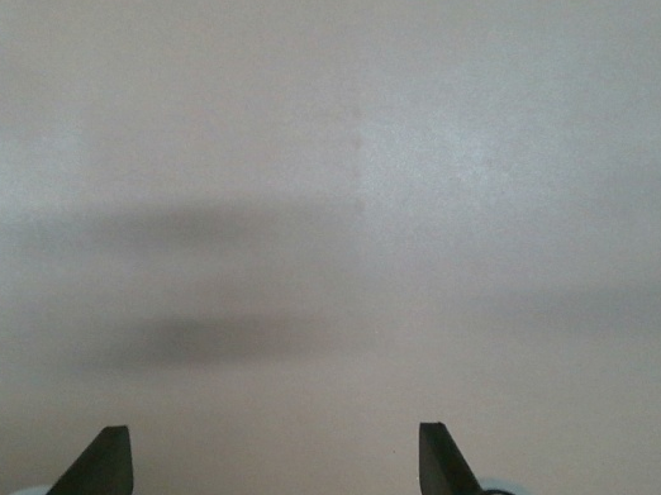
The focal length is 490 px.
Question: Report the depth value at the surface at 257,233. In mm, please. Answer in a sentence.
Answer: The picture puts the surface at 257,233 at a depth of 363 mm.

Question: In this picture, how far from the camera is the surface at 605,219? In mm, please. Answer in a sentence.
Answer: The distance between the camera and the surface at 605,219 comes out to 370 mm.

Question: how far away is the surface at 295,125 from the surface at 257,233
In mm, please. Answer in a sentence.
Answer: The real-world distance between the surface at 257,233 and the surface at 295,125 is approximately 83 mm.

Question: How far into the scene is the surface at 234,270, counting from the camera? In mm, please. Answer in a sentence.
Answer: The depth of the surface at 234,270 is 365 mm.

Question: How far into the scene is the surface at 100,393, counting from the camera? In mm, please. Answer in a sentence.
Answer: Measured from the camera, the surface at 100,393 is 371 mm away.

